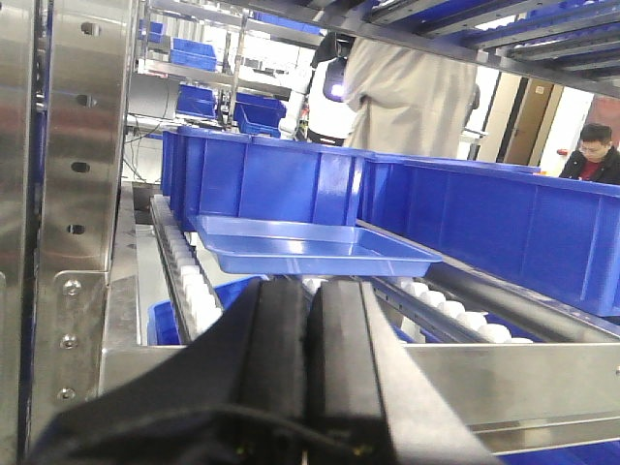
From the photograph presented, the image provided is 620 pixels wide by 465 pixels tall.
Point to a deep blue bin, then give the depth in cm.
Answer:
(263, 178), 84.0 cm

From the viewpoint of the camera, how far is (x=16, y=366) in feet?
1.34

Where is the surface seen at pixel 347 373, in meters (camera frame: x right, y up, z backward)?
(0.008, -0.027, -0.080)

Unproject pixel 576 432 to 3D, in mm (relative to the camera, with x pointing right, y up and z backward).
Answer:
(271, -216, -469)

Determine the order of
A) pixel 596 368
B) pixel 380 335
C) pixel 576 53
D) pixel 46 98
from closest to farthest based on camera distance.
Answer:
pixel 380 335 → pixel 46 98 → pixel 596 368 → pixel 576 53

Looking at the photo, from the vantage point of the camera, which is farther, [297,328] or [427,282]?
[427,282]

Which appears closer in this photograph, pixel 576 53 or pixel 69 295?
pixel 69 295

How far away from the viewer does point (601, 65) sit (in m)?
1.20

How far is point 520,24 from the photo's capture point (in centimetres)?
103.5

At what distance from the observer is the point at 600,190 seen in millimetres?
613

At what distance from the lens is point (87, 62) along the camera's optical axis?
1.145 feet

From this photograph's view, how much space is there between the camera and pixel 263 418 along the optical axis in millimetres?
70

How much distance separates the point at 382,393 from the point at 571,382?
470 mm

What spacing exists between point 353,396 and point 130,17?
14.30 inches

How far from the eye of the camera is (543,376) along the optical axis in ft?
1.45

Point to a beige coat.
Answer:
[412,97]

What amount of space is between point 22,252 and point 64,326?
8.1 centimetres

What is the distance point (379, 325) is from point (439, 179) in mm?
832

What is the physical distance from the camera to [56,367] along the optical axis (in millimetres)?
410

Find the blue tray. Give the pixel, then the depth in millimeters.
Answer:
(320, 247), 798 millimeters
